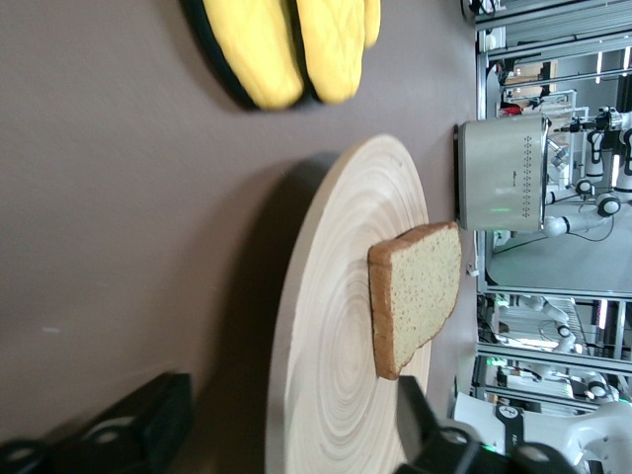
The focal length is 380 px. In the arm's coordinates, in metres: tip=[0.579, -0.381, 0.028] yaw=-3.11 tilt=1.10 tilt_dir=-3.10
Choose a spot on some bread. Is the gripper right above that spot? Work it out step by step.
Bread: pixel (413, 267)
Going straight down, the gripper lands at: (237, 373)
Error right in the image ≈ 0.159 m
Error up in the image ≈ 0.031 m
Image right, in the arm's axes = (cos(yaw), sin(yaw)) = (cos(-3.11), sin(-3.11)) = (-1.000, -0.032)
Image up, in the arm's axes = (-sin(yaw), cos(yaw)) = (0.032, -1.000)
Move = error right × image right + error up × image up = 0.159 × (-1.000, -0.032) + 0.031 × (0.032, -1.000) = (-0.158, -0.036) m
New position = tip + move = (0.579, -0.381) + (-0.158, -0.036) = (0.421, -0.417) m
Length of the move = √((-0.158)² + (-0.036)²) = 0.162 m
Lined up (within 0.02 m)? 0.162 ≥ 0.02, so no
